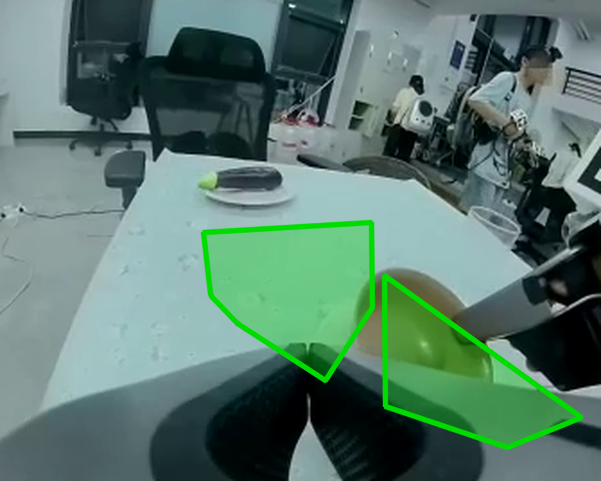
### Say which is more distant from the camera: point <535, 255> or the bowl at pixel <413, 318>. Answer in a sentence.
Point <535, 255>, it's more distant.

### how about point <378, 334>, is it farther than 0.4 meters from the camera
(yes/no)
no

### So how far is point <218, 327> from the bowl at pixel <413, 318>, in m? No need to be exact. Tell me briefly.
About 0.16 meters, straight-line.

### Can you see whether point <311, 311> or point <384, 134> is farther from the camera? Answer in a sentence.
Point <384, 134> is the more distant one.

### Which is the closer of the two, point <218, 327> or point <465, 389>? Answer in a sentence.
Point <465, 389> is closer.

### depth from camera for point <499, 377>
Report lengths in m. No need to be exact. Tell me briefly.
Close to 0.23 meters.

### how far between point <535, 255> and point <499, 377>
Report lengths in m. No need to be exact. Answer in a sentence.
My estimate is 2.97 meters.

